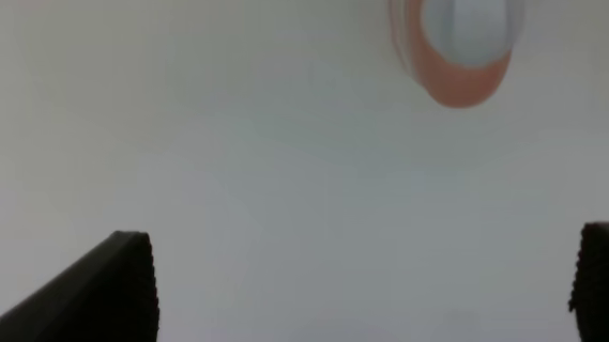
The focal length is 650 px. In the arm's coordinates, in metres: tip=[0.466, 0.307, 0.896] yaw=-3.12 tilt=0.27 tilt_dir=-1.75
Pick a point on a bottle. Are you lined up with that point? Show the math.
Bottle: pixel (461, 21)
Going straight down, the gripper lands at: (333, 107)
Offset right in the image ≈ 0.029 m
Offset up in the image ≈ 0.041 m
Image right, in the arm's axes = (cos(yaw), sin(yaw)) = (cos(-3.12), sin(-3.12)) = (-1.000, -0.022)
Image up, in the arm's axes = (-sin(yaw), cos(yaw)) = (0.022, -1.000)
Move = offset right × image right + offset up × image up = 0.029 × (-1.000, -0.022) + 0.041 × (0.022, -1.000) = (-0.028, -0.042) m
Target = tip + move = (0.466, 0.307) + (-0.028, -0.042) = (0.438, 0.265) m
Distance to move = √((-0.028)² + (-0.042)²) = 0.050 m
Lined up (within 0.02 m)? 0.050 ≥ 0.02, so no
